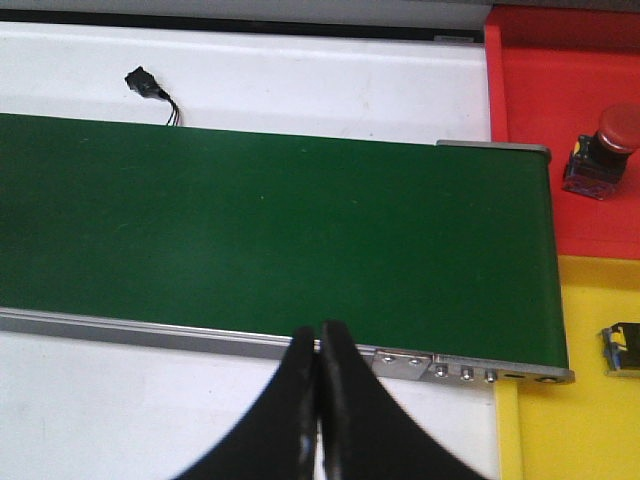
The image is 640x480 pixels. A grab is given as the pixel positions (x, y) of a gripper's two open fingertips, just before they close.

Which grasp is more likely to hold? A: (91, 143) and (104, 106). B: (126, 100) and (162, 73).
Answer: B

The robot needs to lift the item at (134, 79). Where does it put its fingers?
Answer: [[131, 101], [163, 75]]

